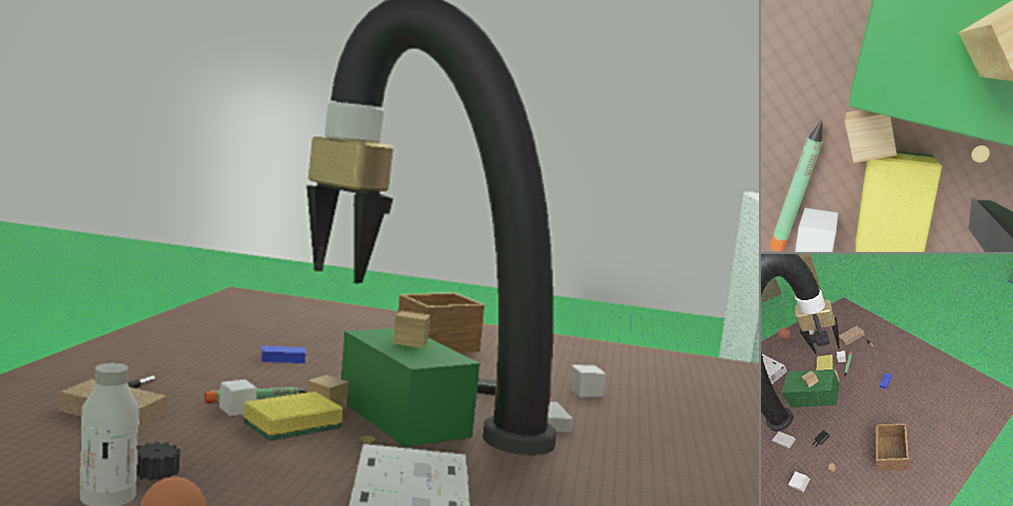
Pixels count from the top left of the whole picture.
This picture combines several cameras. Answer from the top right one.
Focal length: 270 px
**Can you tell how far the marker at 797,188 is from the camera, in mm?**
254

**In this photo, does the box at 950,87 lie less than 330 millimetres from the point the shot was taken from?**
Yes.

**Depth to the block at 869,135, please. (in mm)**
227

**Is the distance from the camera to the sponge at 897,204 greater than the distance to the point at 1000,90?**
Yes.

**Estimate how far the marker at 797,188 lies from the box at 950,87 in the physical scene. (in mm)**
172

